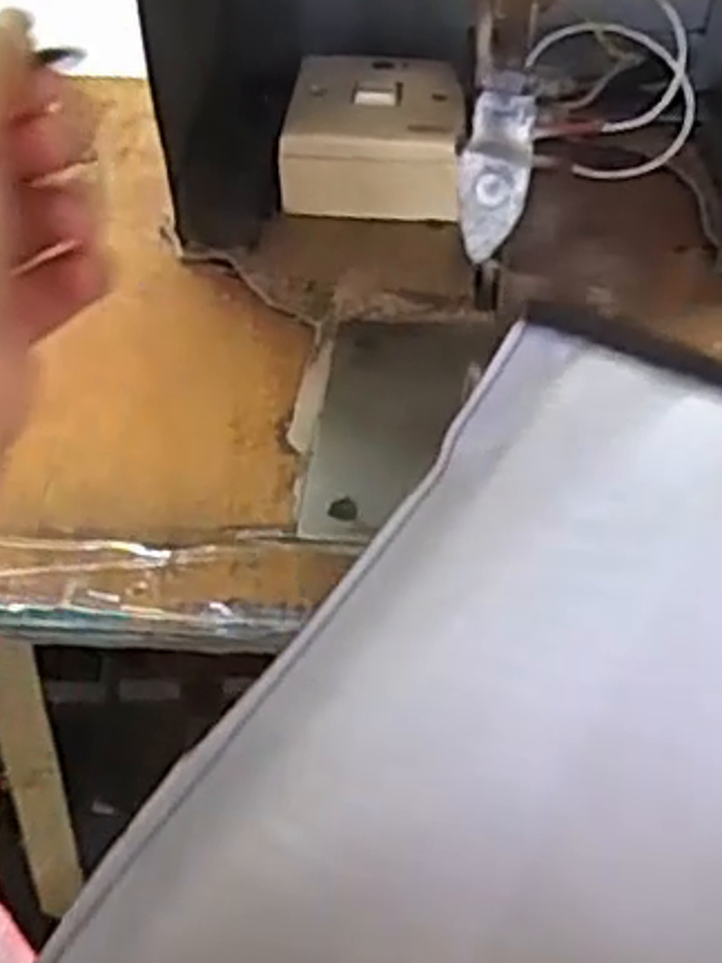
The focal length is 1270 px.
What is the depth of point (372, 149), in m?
0.61
